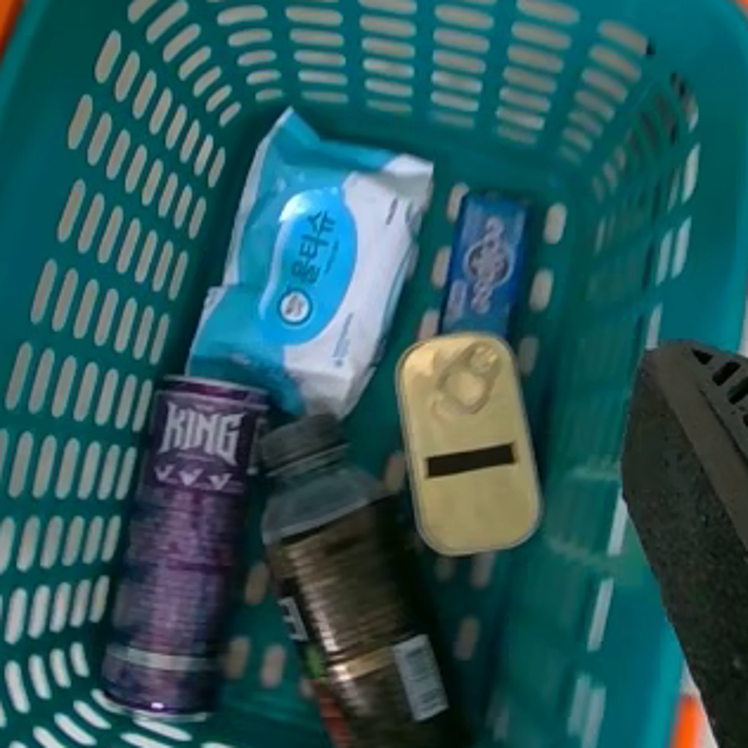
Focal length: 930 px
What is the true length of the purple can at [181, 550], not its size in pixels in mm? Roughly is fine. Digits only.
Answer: 149
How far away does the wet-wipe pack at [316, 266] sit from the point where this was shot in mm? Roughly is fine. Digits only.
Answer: 456
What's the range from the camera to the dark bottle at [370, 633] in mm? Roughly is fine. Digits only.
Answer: 396
